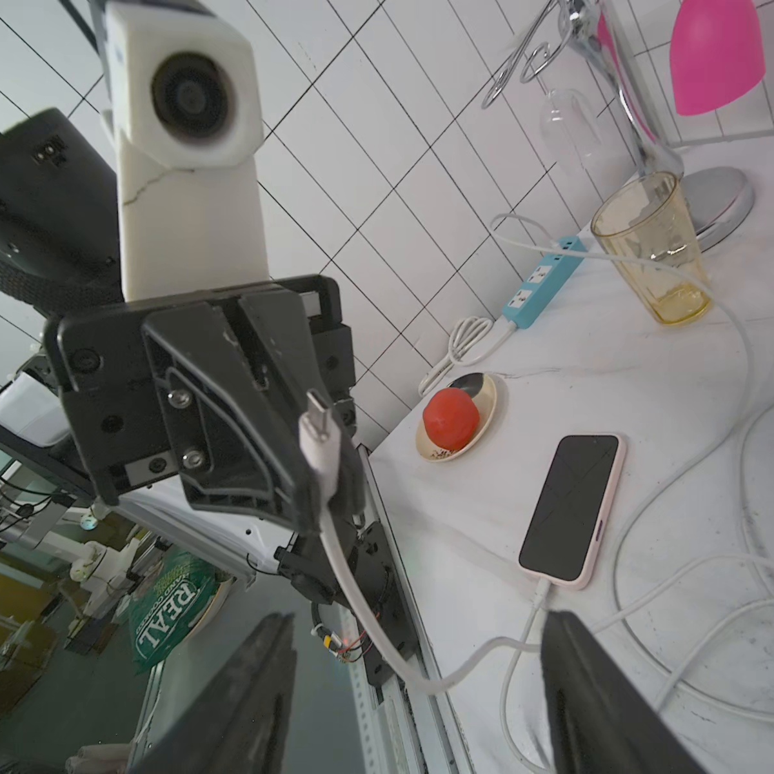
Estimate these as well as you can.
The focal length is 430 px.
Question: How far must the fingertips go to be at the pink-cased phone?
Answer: 37.5 cm

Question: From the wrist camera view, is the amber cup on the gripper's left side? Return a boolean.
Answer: False

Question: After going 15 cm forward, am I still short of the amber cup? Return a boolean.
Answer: True

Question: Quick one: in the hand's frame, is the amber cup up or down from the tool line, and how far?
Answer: Up: 1.1 cm

